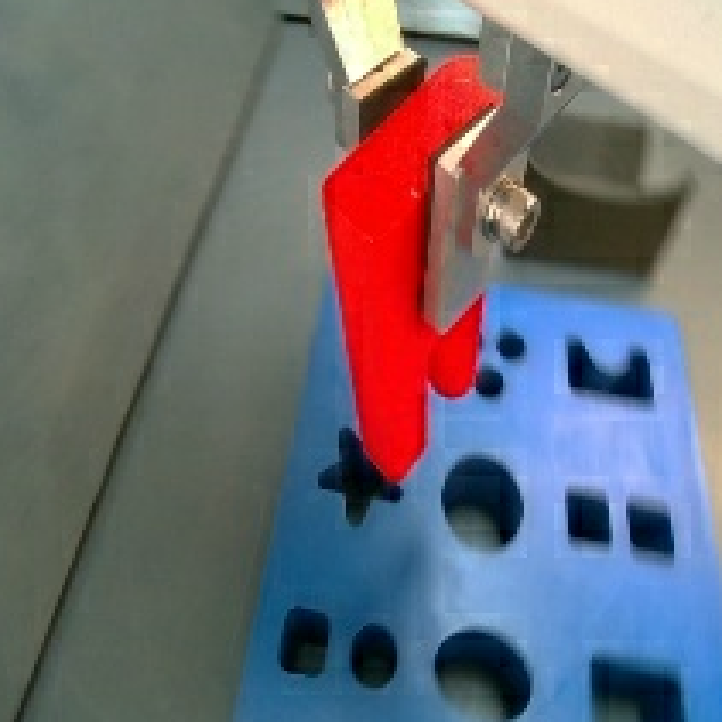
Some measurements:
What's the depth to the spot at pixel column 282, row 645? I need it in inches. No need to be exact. 10 in
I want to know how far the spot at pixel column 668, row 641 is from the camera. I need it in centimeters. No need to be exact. 25 cm
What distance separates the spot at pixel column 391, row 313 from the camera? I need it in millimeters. 138 mm
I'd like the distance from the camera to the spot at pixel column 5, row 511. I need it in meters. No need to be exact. 0.30 m
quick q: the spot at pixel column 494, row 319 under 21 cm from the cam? No
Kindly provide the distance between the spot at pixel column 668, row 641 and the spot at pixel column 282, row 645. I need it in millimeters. 187 mm
